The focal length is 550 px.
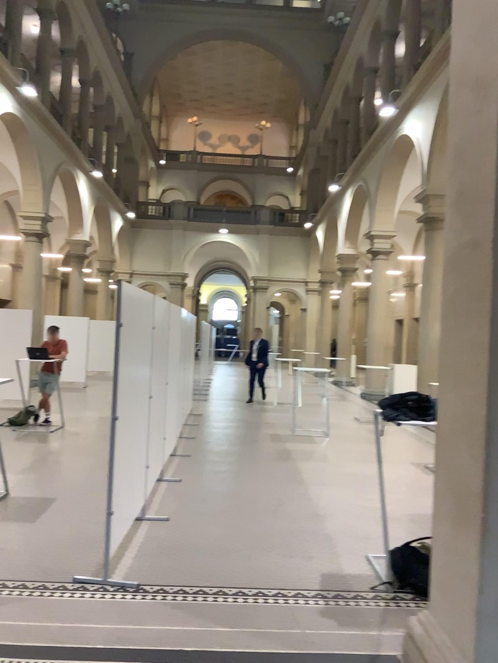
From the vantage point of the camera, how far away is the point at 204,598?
3.33m

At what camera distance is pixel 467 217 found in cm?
251

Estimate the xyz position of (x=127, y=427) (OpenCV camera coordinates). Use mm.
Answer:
(-876, 748, 4008)

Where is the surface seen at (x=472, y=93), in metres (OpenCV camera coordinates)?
(1.03, -1.07, 2.55)

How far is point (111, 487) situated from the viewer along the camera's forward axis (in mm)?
3625

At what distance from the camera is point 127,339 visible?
12.5ft

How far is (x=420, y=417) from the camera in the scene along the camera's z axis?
3.58 m

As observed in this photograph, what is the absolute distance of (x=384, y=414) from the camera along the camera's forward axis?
3639mm

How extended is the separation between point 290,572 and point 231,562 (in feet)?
1.41

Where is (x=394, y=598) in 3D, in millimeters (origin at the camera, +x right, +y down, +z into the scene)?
(896, 1682, 3389)

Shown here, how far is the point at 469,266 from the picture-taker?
2465mm

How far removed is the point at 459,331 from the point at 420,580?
188 cm

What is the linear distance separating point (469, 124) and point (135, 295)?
2395 mm

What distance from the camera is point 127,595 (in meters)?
3.33

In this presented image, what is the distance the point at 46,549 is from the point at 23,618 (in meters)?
0.96

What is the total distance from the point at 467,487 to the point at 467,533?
19 centimetres

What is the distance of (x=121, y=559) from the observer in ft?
12.6
